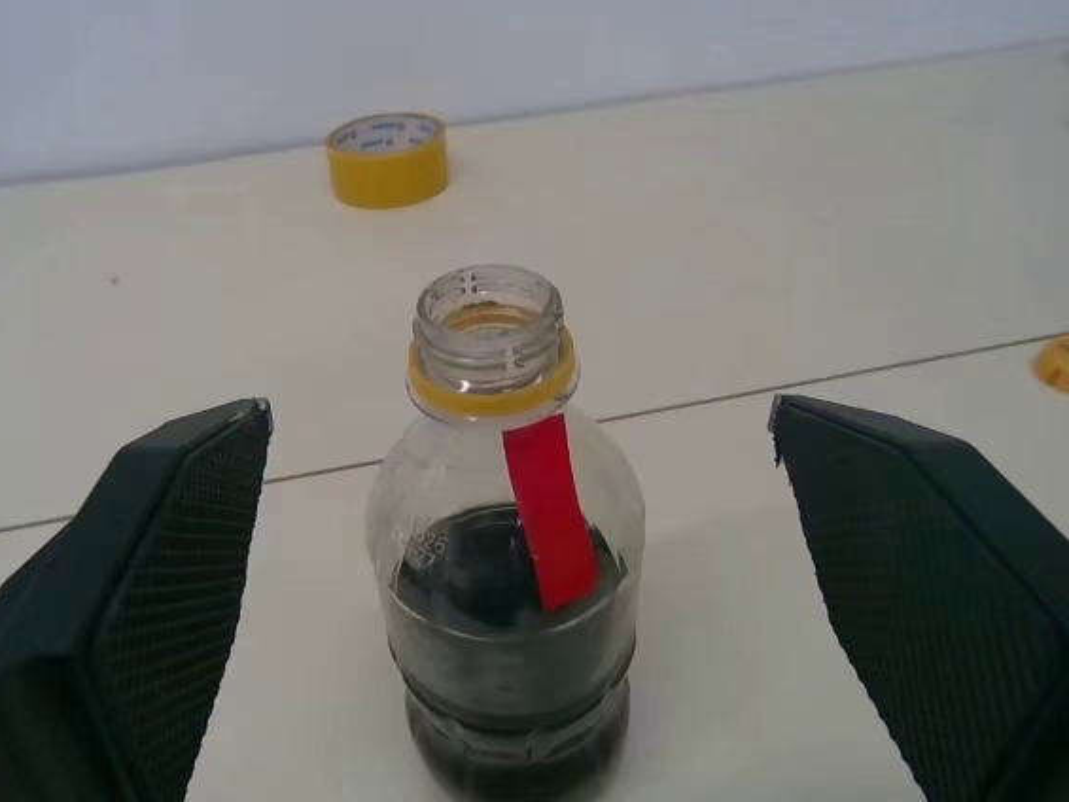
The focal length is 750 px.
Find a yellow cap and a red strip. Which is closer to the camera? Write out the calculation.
Yellow cap: at (385, 157), depth ~ 49.4 cm
Red strip: at (536, 460), depth ~ 14.7 cm
Comparison: 14.7 < 49.4
Closer: red strip
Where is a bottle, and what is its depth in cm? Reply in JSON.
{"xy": [490, 362], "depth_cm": 13.7}
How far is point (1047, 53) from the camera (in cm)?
65.1
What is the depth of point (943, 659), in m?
0.069
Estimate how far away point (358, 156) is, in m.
0.501
